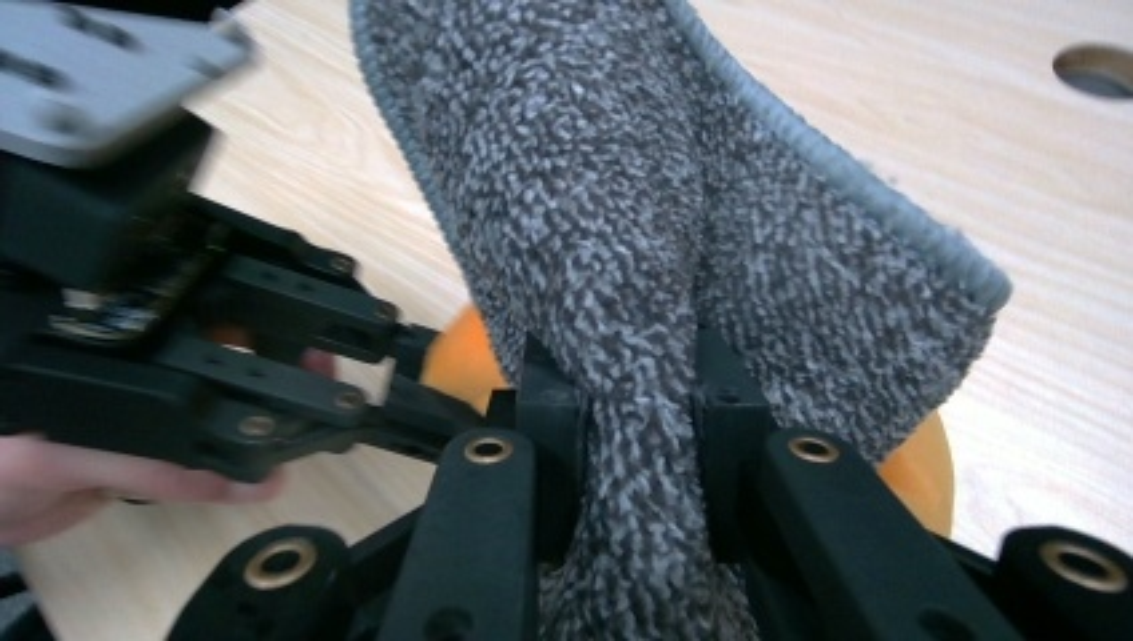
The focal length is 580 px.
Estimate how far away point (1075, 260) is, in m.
0.25
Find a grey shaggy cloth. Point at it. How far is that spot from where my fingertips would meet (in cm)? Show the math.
Where the fingertips would meet: pixel (611, 353), depth ≈ 11.2 cm
Grey shaggy cloth: pixel (650, 206), depth ≈ 8.7 cm
Forward = object depth − fingertip depth = 8.7 − 11.2 = -2.5 cm
Right of the fingertips ≈ 0.4 cm
Down from the fingertips ≈ -2.3 cm
Total distance = √(forward² + right² + down²) = √((-2.5)² + 0.4² + (-2.3)²) = 3.4 cm
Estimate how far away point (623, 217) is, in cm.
8.5
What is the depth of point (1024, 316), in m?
0.24
